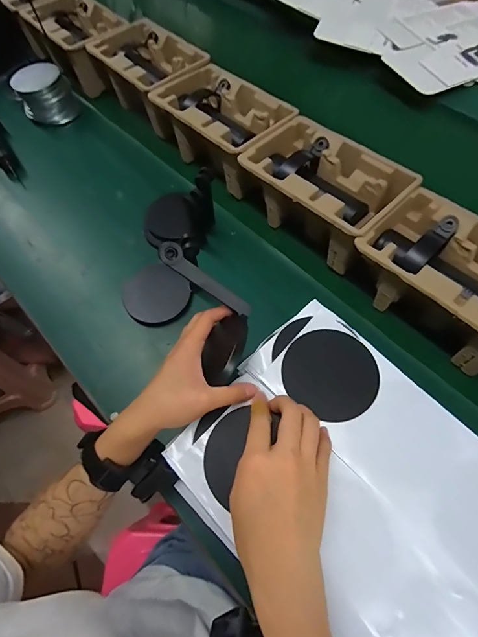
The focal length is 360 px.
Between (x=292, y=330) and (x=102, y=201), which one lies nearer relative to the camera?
(x=292, y=330)

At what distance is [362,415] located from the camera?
35.0cm

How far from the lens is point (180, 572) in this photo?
0.50 metres

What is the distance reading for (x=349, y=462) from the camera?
1.086 ft

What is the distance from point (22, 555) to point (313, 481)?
0.31 metres

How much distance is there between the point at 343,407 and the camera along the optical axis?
0.35 metres

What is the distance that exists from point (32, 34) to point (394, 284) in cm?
93.2

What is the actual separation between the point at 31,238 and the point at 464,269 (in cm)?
67.6

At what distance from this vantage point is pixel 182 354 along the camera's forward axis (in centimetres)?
34.3

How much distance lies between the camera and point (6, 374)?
41.17 inches

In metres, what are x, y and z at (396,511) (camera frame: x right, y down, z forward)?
(0.132, 0.162, 0.307)

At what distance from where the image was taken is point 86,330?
0.54 meters

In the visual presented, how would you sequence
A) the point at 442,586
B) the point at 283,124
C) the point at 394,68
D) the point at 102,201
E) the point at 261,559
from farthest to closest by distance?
the point at 394,68 → the point at 102,201 → the point at 283,124 → the point at 442,586 → the point at 261,559

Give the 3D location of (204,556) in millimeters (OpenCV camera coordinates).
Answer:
(-49, 338, 522)

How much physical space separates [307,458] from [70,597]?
222 mm

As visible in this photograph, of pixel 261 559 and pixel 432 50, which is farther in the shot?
pixel 432 50

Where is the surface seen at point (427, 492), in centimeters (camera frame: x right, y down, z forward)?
(16.2, 15.0, 31.5)

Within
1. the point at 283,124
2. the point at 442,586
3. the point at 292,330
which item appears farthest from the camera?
the point at 283,124

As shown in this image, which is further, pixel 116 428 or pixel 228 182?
pixel 228 182

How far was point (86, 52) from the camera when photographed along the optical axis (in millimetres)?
704

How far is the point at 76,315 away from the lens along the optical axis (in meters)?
0.54

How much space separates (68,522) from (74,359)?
0.23 metres

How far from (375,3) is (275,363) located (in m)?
0.97
